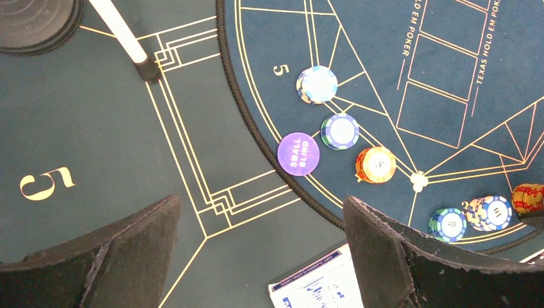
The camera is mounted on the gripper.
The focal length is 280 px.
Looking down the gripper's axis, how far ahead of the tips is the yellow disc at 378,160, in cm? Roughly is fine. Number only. 12
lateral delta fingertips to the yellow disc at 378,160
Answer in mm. 121 right
